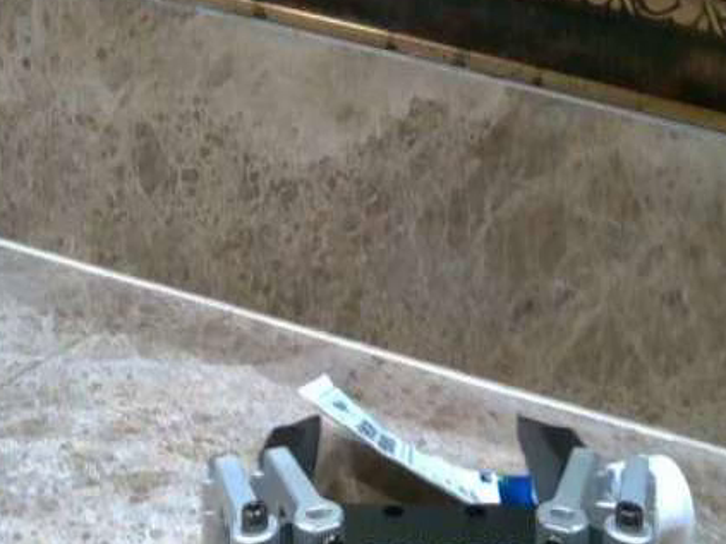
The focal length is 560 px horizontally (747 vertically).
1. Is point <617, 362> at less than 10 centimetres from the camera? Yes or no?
No.
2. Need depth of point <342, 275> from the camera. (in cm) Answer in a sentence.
In this image, the depth of point <342, 275> is roughly 31.0 centimetres.
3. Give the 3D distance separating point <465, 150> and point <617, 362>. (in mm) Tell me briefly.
Straight-line distance, point <465, 150> to point <617, 362>: 117 millimetres.
